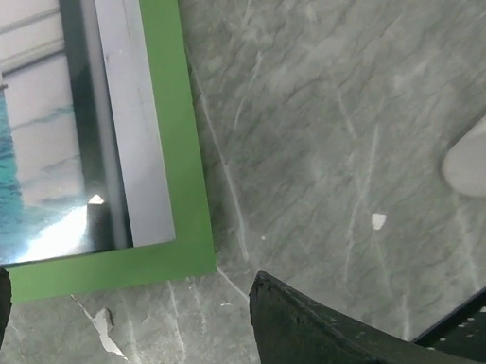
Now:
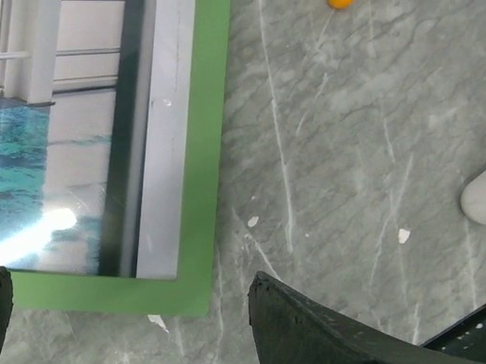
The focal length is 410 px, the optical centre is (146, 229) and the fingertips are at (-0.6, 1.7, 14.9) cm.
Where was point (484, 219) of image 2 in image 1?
[469, 191]
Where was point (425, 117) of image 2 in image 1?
[389, 79]
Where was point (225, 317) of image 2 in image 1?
[186, 336]
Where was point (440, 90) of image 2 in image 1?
[403, 43]
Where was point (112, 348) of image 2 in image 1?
out of view
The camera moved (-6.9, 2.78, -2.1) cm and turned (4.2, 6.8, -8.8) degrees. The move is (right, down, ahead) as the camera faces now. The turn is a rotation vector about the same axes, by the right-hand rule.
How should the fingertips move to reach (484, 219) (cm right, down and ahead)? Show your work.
In image 1: (469, 191)
Lens distortion: small
With the camera's turn undone = (469, 191) rotated by (-4.2, -6.8, 8.8) degrees = (396, 265)
Parallax in x = 396 - 484 = -88 px
Pixels from centre = 396 - 146 = 250 px
Depth = (focal length × move right - pixels from centre × move ahead) / parallax = (410 × (-6.9) - 250 × (-2.1)) / (-88) = (-2829 - (-525)) / (-88) = -2304 / (-88) = 26.2 cm
Right of the camera ≈ 22.0 cm
Down from the camera ≈ -0.6 cm
Offset = (right, down, depth) - fingertips = (22.0, -0.6, 26.2) - (-0.6, 1.7, 14.9) = (22.6, -2.3, 11.3) cm
Is that point where the fingertips would close? no
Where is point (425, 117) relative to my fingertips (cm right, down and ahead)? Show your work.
In image 1: (389, 79)
Lens distortion: small
With the camera's turn undone = (389, 79) rotated by (-4.2, -6.8, 8.8) degrees = (339, 152)
Parallax in x = 339 - 425 = -86 px
Pixels from centre = 339 - 146 = 193 px
Depth = (focal length × move right - pixels from centre × move ahead) / parallax = (410 × (-6.9) - 193 × (-2.1)) / (-86) = (-2829 - (-405.3)) / (-86) = -2423.7 / (-86) = 28.2 cm
Right of the camera ≈ 19.6 cm
Down from the camera ≈ -7.8 cm
Offset = (right, down, depth) - fingertips = (19.6, -7.8, 28.2) - (-0.6, 1.7, 14.9) = (20.2, -9.5, 13.3) cm
Is that point where the fingertips would close? no
